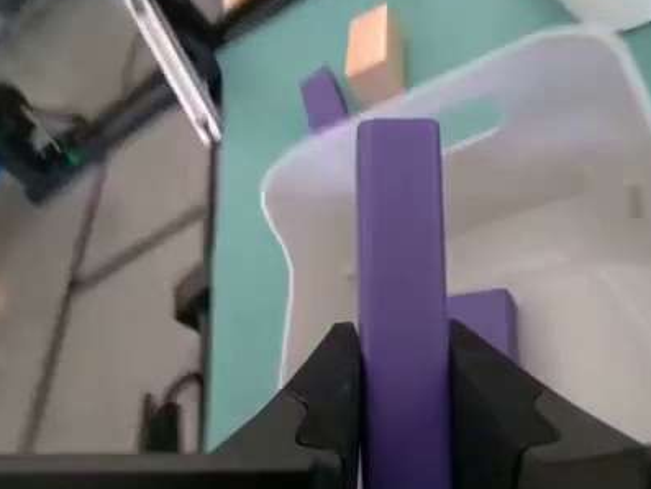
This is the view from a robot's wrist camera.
**Along the viewing direction, how far away is the purple bar located at (400, 269) (inches)? Leave out the unit.**
3.4

**I'd like the distance from the camera to the spot at pixel (69, 333). Give it in inches. Leave out the unit.**
81.6

**distance camera the spot at pixel (286, 361)
Give it in inches. Leave out the unit.**
7.8

**camera to the spot at pixel (641, 412) distance pls
Give it in inches. Leave out the unit.**
6.7

**What is the direct line distance between the spot at pixel (281, 412) and the purple bar located at (400, 269) (inches)? Leave out the unit.**
1.3

**If I'm looking through this camera, how far away is the spot at pixel (381, 458) (inches)? Leave out the unit.**
3.2

**What distance separates the spot at pixel (256, 378) from the camera (inches)? Leave out the unit.**
10.9

